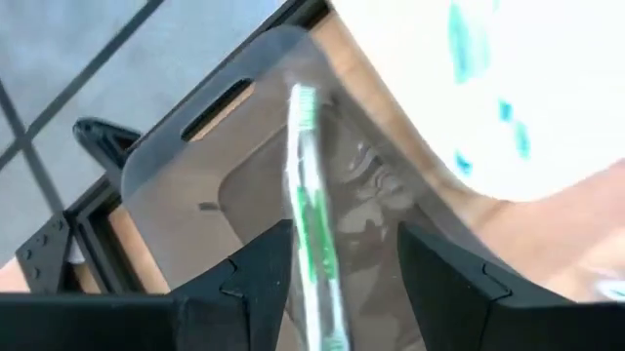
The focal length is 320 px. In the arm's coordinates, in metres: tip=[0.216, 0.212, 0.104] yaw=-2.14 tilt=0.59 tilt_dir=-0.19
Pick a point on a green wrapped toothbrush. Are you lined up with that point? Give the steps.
Green wrapped toothbrush: at (311, 205)
Spot straight below the gripper: (371, 236)
Gap right in the image ≈ -0.035 m
Gap up in the image ≈ 0.021 m
Image right, in the arm's axes = (cos(yaw), sin(yaw)) = (cos(-2.14), sin(-2.14)) = (-0.539, -0.842)
Image up, in the arm's axes = (-sin(yaw), cos(yaw)) = (0.842, -0.539)
Move = gap right · image right + gap up · image up = -0.035 · (-0.539, -0.842) + 0.021 · (0.842, -0.539) = (0.037, 0.018) m
New position = tip + move = (0.216, 0.212) + (0.037, 0.018) = (0.253, 0.230) m
Distance to move = √(0.037² + 0.018²) = 0.041 m
Lined up (within 0.02 m)? 0.041 ≥ 0.02, so no
